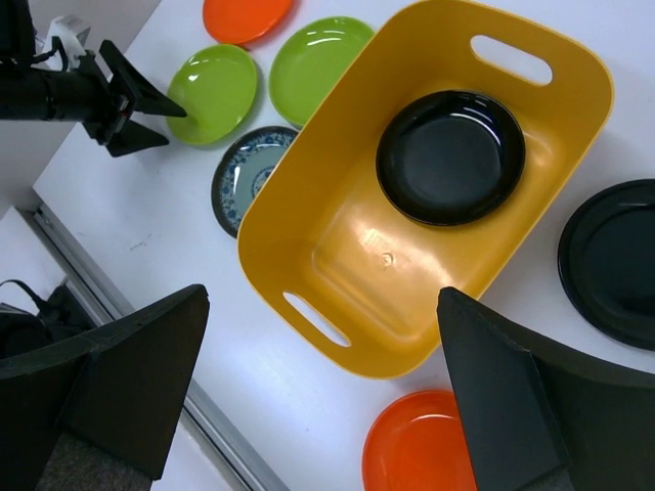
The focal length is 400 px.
1. From the viewpoint of someone looking out from the camera, is the black plate at (x=451, y=152) on their right or left?
Right
2. Say the black plate at (x=451, y=152) is blown leftward. Does it drift toward the edge or the middle of the image?
The middle
3. After a quarter turn to the right, which edge would the lime green plate at (x=215, y=86) be closer to, the top or bottom?
Top
